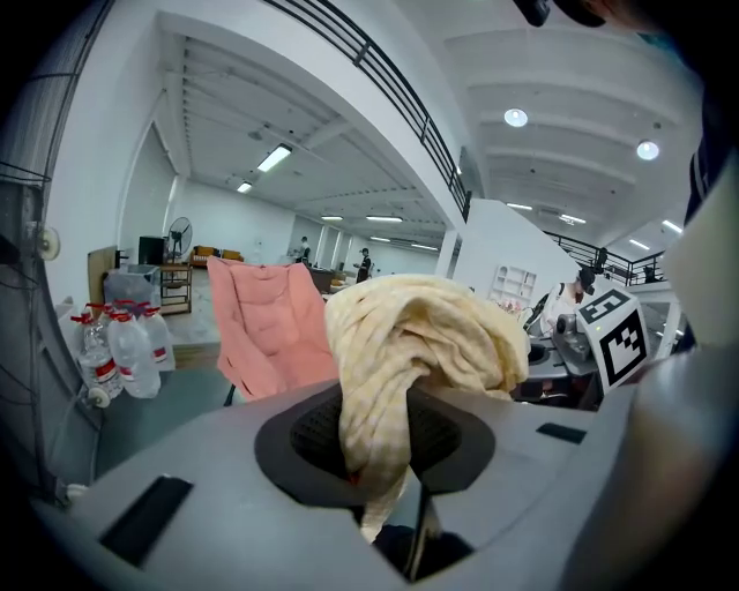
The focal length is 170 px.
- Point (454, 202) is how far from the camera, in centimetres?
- 343.1 cm
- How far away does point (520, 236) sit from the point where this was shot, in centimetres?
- 364.1 cm
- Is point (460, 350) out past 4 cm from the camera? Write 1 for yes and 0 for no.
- 1
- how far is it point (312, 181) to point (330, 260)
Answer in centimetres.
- 279.7 cm
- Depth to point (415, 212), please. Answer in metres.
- 4.303 m
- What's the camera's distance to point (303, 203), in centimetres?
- 514.1 cm
